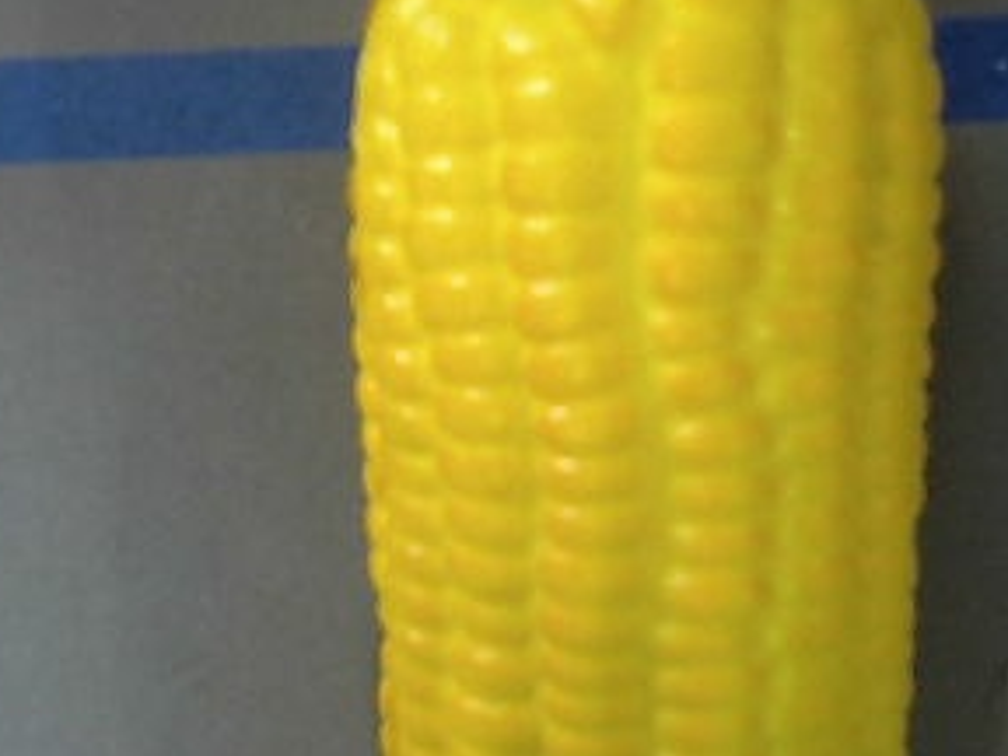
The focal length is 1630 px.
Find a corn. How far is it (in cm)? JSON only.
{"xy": [649, 124], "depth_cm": 11.4}
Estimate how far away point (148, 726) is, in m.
0.179
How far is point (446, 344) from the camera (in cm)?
12.4
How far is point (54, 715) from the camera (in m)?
0.178
